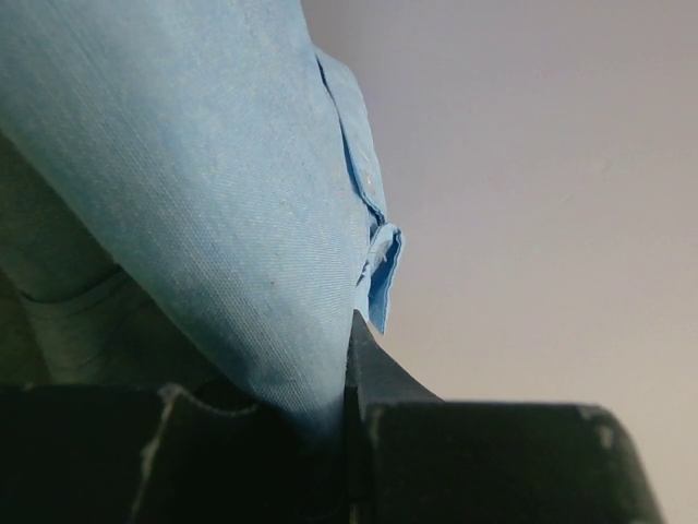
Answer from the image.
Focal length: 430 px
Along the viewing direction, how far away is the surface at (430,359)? 38.0 cm.
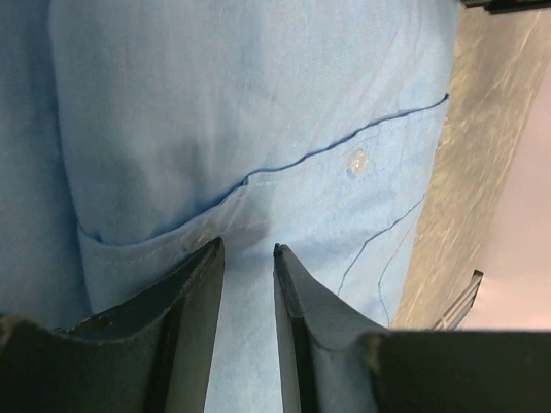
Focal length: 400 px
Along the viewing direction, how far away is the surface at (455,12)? 24.0 cm.
